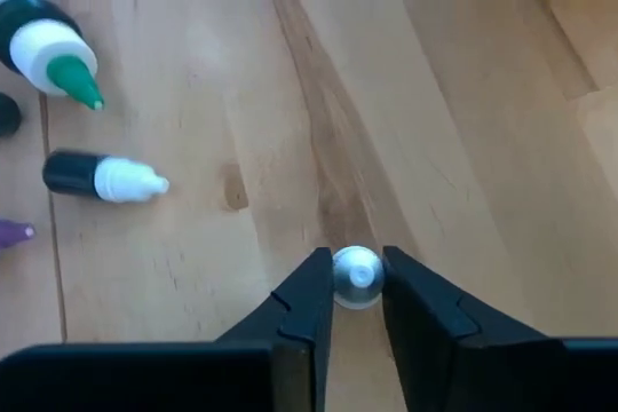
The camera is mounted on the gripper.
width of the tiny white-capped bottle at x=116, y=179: 17 millimeters
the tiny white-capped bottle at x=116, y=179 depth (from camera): 144 millimeters
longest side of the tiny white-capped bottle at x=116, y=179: 49 millimeters
